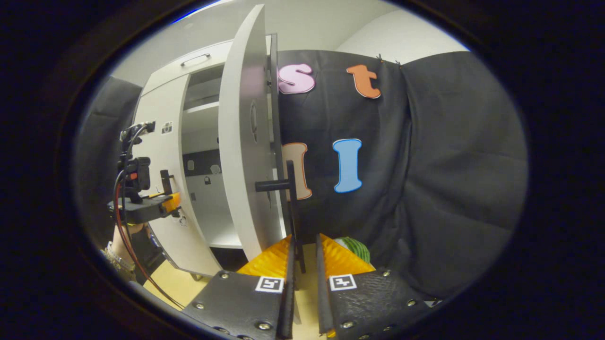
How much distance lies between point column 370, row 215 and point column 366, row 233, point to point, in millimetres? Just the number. 145
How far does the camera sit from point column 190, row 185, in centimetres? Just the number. 56.0
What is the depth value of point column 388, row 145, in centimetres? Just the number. 70.4
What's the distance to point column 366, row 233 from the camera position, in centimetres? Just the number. 81.5
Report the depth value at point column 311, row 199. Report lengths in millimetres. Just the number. 714
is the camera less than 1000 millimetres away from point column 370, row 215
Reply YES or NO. YES
